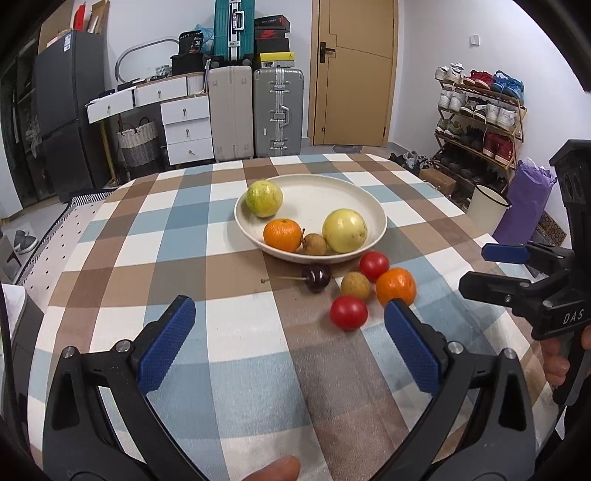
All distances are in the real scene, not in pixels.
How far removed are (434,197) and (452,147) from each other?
1.93 m

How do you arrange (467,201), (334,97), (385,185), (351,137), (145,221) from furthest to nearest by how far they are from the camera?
(351,137) > (334,97) > (467,201) > (385,185) > (145,221)

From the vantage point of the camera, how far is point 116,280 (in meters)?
0.27

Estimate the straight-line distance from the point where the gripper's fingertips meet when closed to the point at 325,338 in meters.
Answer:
0.13

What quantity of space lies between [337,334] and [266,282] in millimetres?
113

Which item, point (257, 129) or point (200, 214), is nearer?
point (200, 214)

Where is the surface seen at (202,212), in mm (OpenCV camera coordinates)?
(-170, -38, 423)

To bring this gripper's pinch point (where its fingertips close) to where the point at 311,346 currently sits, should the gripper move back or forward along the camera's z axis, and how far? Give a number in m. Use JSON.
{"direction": "forward", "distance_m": 0.089}

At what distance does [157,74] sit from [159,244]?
2.79 metres

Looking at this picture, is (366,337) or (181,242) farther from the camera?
(181,242)

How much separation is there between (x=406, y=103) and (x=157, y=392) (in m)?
3.77

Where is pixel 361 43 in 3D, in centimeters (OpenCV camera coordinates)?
(100.7, -264.1, 224.8)

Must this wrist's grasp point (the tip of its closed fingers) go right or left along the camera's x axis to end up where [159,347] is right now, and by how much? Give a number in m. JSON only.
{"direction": "left", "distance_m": 0.051}

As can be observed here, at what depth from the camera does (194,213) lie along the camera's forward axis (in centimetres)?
41.9

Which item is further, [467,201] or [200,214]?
[467,201]

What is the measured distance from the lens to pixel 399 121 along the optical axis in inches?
116.90

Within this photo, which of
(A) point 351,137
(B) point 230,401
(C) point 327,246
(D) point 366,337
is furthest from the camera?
(A) point 351,137

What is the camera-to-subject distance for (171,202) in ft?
1.49

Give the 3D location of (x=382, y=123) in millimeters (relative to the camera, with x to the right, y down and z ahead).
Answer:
(1457, -1716, 3078)

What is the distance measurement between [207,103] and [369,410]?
2.35 m

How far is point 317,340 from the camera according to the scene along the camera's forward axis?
0.739ft

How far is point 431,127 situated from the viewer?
2264 mm

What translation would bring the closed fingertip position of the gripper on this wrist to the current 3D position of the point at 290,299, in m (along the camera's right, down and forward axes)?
(0.001, 0.047, 0.139)

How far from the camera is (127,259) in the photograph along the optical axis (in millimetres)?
306

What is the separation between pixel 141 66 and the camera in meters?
1.77

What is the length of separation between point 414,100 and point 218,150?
2.73 metres

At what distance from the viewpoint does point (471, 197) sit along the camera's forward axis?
4.946 feet
